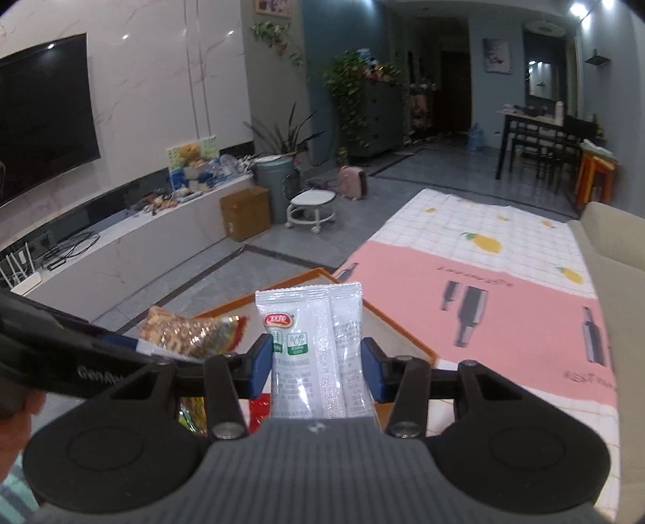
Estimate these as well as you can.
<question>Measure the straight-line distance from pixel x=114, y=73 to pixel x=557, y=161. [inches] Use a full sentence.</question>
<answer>The distance separating pixel x=114, y=73 and pixel x=557, y=161 is roughly 161.1in.</answer>
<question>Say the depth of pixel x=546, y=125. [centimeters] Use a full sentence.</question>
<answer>Seen from the camera, pixel x=546, y=125 lies at a depth of 212.5cm.</answer>
